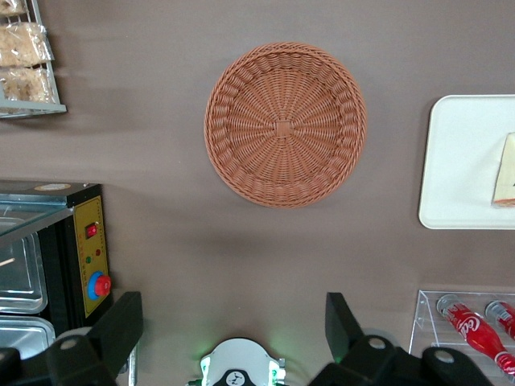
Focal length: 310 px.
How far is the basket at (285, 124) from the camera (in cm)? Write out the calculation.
Physical span ~ 28.9 cm
Edge pixels: (285, 43), (285, 207)
Span in the image = 207 - 43 = 164 px
Distance = focal length * physical span / span in the image = 310 * 28.9 / 164 = 54.6 cm
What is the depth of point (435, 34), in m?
0.563
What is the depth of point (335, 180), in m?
0.586
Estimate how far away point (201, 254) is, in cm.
68.9
